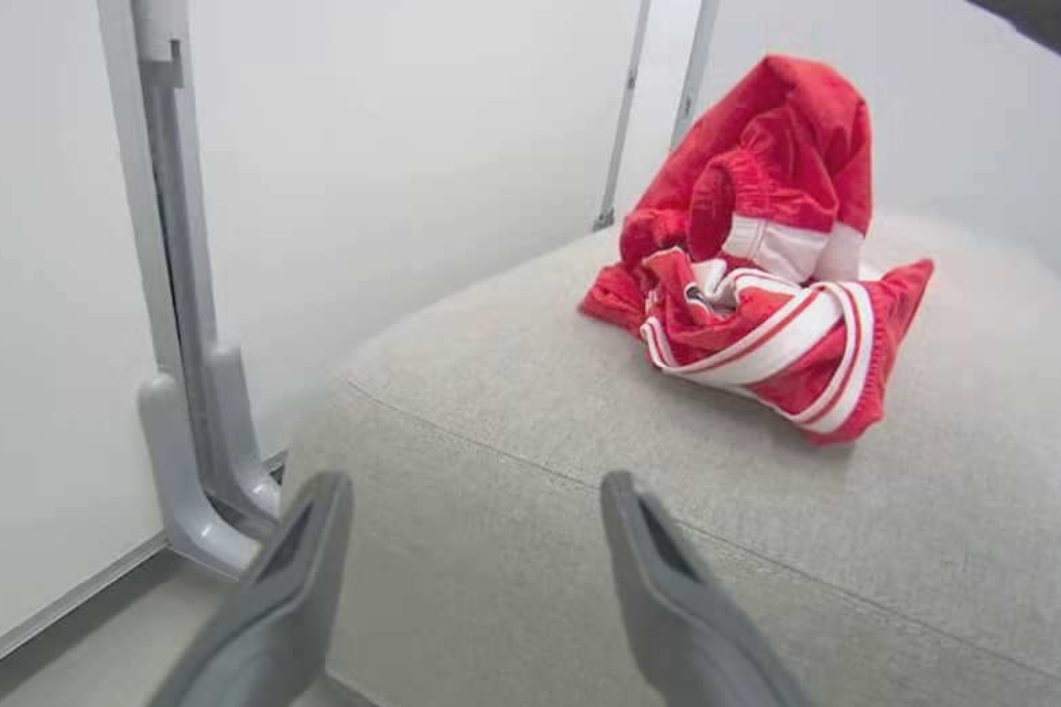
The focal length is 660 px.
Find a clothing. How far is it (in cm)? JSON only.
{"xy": [768, 304], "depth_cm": 31.7}
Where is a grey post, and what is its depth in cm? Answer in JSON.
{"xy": [174, 317], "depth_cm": 58.4}
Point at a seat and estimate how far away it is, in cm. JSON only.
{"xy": [848, 557], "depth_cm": 29.1}
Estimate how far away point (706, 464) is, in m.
0.33
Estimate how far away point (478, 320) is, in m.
0.46
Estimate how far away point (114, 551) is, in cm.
60.2
